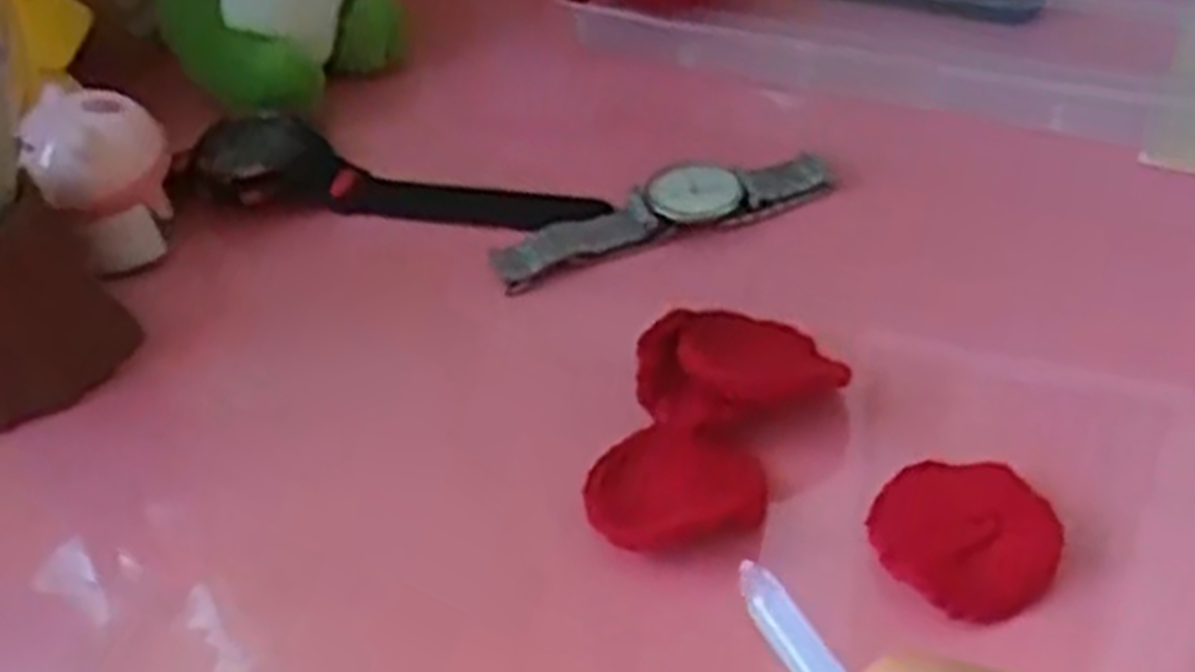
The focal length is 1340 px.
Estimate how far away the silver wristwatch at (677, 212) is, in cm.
45.4
